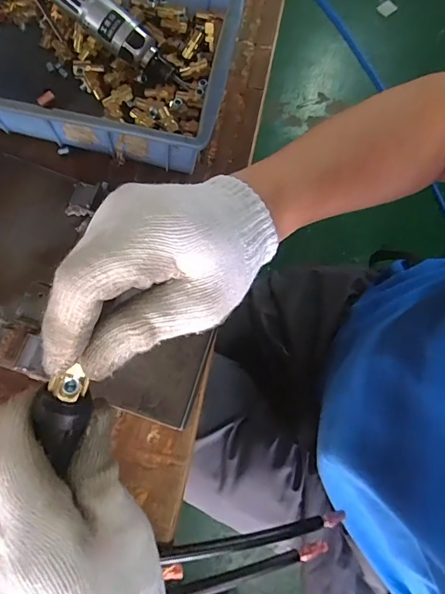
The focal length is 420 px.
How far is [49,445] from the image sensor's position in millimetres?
210

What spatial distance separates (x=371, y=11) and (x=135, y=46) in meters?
1.36

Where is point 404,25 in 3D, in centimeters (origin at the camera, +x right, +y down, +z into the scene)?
(65.3, -97.5, 137.8)

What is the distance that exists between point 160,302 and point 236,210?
0.07 m

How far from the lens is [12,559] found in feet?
0.60

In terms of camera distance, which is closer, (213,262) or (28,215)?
(213,262)

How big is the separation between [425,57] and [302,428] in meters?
1.57

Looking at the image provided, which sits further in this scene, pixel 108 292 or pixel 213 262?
pixel 213 262

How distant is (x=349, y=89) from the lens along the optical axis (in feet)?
4.22

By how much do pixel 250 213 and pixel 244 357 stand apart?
31.3 cm

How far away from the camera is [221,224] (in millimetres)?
212

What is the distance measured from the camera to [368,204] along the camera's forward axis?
329mm

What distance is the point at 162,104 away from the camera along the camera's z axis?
0.39m

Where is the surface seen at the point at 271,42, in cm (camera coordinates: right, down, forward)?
(5.7, -29.4, 43.8)

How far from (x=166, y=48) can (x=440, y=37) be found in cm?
149.5

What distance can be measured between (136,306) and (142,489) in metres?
0.22

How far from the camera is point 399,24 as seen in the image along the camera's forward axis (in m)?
1.37

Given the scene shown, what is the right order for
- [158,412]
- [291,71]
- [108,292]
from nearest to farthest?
[108,292], [158,412], [291,71]

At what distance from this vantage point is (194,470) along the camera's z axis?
1.569ft

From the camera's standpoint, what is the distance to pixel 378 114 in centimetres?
31.9

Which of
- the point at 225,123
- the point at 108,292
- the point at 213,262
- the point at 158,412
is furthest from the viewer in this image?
the point at 225,123

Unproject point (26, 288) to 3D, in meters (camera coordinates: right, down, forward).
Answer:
(-0.175, -0.010, 0.363)

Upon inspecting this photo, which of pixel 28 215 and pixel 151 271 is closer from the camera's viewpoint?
pixel 151 271
